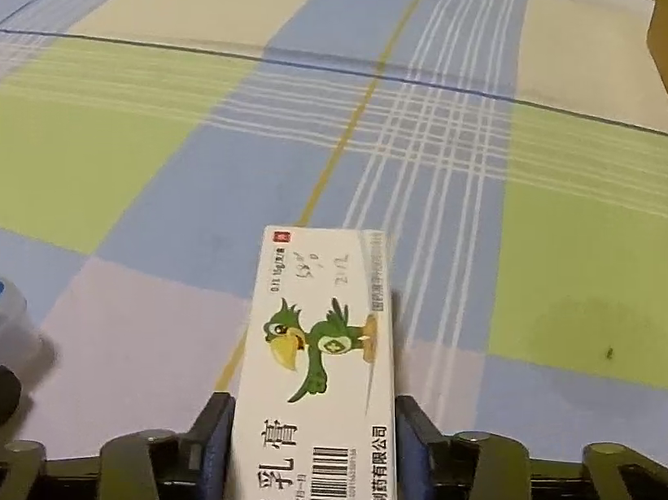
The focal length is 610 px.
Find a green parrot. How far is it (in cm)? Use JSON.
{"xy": [334, 334], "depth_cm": 14.9}
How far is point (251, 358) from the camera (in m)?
0.14
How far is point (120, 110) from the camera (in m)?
0.30
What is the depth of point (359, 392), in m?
0.14
